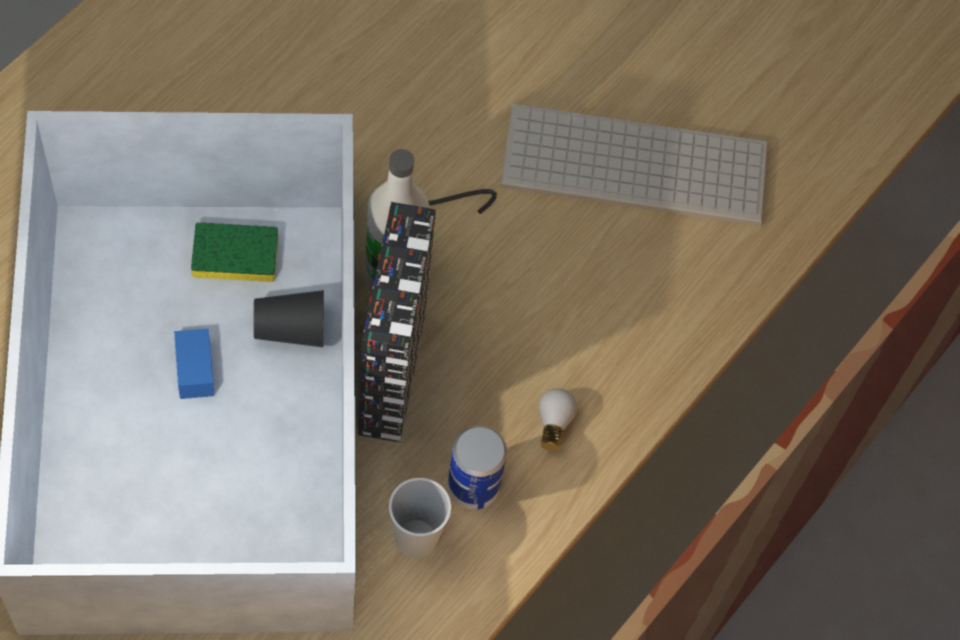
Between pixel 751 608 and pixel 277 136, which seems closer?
pixel 277 136

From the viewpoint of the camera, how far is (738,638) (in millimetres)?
3268

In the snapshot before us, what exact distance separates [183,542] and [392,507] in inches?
10.70

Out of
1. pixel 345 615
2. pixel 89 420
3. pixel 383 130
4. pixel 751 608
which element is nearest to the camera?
pixel 345 615

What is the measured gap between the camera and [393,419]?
2477 millimetres

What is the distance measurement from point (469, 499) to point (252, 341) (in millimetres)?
360

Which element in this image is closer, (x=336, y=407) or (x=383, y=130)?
(x=336, y=407)

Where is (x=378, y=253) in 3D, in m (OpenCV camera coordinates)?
(-0.128, -0.084, 2.522)

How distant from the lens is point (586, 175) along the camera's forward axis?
2.71 meters

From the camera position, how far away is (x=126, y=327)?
2.58m

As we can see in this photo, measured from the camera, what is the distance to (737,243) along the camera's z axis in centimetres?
270.3

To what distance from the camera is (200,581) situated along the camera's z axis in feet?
7.35

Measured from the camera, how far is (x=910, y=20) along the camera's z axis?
113.64 inches

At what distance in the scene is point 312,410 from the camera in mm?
2548

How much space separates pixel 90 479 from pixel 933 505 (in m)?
1.56

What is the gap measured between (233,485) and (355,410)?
18.4 centimetres

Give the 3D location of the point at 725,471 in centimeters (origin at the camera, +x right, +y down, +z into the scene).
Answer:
(41.8, 25.8, 339.7)

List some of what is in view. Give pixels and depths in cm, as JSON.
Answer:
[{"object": "cup", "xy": [290, 318], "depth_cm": 253.0}]
